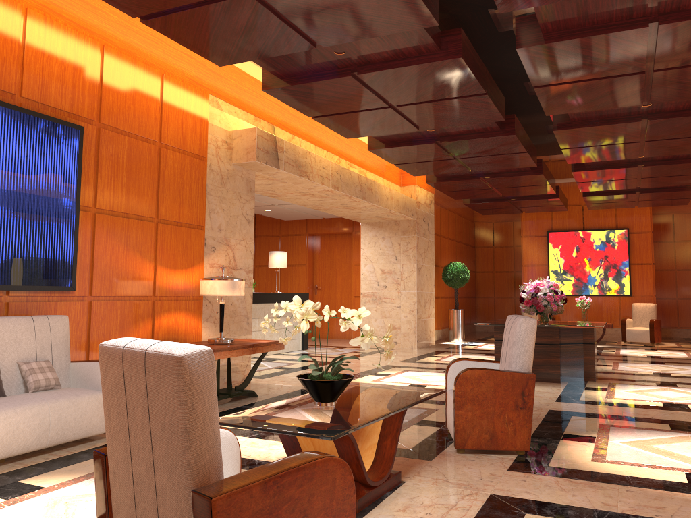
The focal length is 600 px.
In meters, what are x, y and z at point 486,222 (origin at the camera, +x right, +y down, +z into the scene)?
(4.51, -0.39, 19.09)

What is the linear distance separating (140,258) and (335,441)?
3552mm

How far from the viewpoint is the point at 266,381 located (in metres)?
7.70

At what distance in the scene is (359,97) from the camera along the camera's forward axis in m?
6.58

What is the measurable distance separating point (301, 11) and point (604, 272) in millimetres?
13190

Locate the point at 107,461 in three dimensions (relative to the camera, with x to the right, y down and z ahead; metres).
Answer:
(-0.81, 0.77, 2.03)

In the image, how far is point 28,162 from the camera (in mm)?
4795

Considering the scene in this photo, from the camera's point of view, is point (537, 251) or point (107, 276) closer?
point (107, 276)

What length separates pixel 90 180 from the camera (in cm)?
540

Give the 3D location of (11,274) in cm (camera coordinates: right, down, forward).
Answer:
(-259, 31, 463)

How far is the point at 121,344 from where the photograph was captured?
1930 mm

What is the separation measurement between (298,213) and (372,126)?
5981 millimetres

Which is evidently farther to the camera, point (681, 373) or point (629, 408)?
point (681, 373)

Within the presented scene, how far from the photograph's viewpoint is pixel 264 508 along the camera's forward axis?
67.4 inches

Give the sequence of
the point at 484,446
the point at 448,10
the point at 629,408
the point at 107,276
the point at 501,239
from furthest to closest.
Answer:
the point at 501,239, the point at 448,10, the point at 629,408, the point at 107,276, the point at 484,446

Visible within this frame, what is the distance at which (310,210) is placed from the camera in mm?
13005

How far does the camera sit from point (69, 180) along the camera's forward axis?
514 centimetres

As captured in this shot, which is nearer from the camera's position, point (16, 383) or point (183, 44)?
point (16, 383)

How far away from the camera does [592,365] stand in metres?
7.92

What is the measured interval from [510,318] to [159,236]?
3602 mm

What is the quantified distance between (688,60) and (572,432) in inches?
139

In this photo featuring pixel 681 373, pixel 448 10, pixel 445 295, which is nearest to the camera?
pixel 448 10

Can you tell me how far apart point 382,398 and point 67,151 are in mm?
3467
